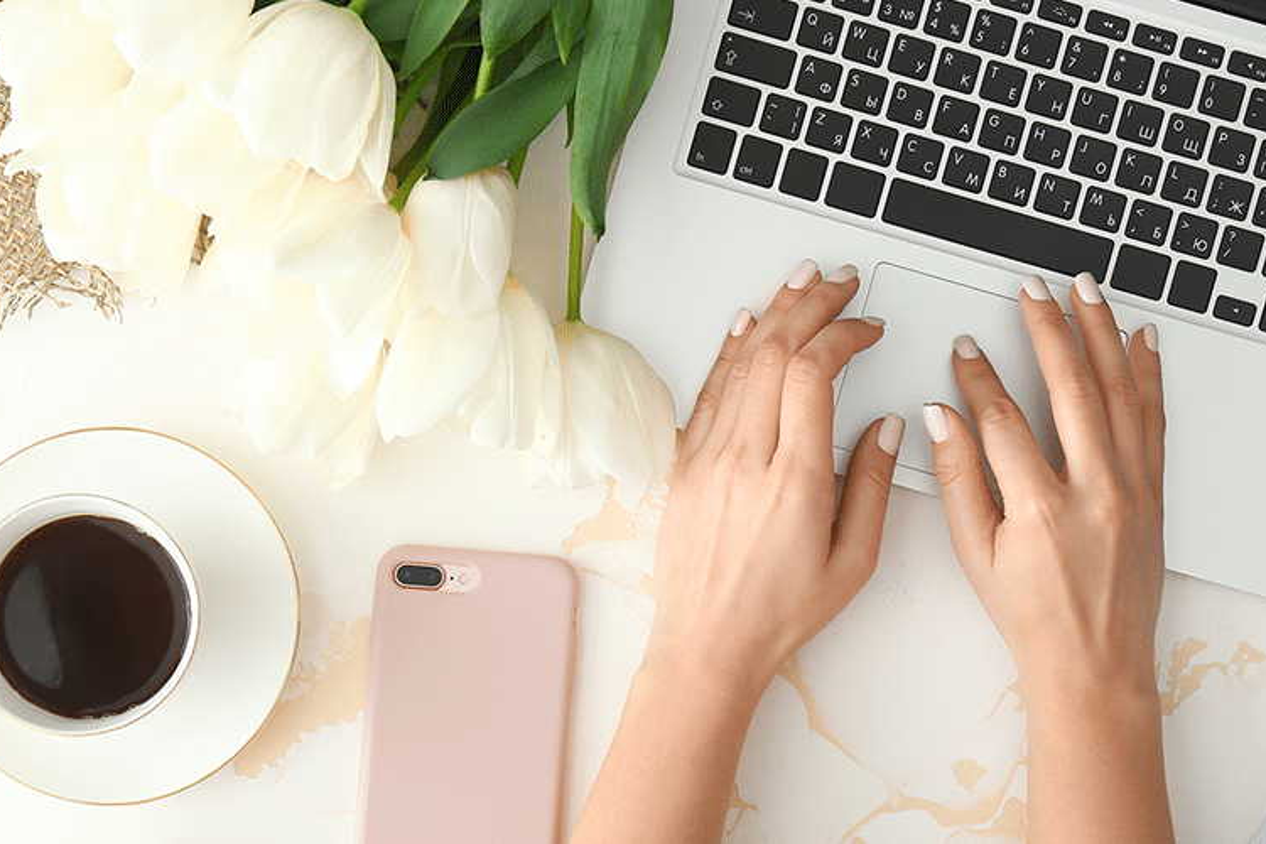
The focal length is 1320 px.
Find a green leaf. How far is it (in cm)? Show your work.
Position in the image: (503, 119)
Opposite edges: (431, 174), (574, 64)
Span in pixels = √((574 - 431)² + (174 - 64)²) = 180 px
True span ≈ 6.0 cm
Distance = focal length × true span / span in pixels = 1320 × 6.0 / 180 = 44.0 cm
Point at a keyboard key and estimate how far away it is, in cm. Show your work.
Position in the image: (995, 230)
Opposite edges: (887, 200), (1109, 262)
Span in pixels = √((1109 - 887)² + (262 - 200)²) = 230 px
True span ≈ 9.1 cm
Distance = focal length × true span / span in pixels = 1320 × 9.1 / 230 = 52.2 cm
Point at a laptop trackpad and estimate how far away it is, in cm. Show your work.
Position in the image: (930, 365)
Opposite edges: (836, 397), (1025, 333)
Span in pixels = √((1025 - 836)² + (397 - 333)²) = 200 px
True span ≈ 8.0 cm
Distance = focal length × true span / span in pixels = 1320 × 8.0 / 200 = 52.8 cm
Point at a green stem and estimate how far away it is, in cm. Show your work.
Position in the image: (574, 269)
Opposite edges: (573, 321), (574, 203)
Span in pixels = √((574 - 573)² + (321 - 203)²) = 118 px
True span ≈ 4.3 cm
Distance = focal length × true span / span in pixels = 1320 × 4.3 / 118 = 48.1 cm
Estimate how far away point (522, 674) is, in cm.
54.5
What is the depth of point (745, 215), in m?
0.521
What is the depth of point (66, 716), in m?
0.493
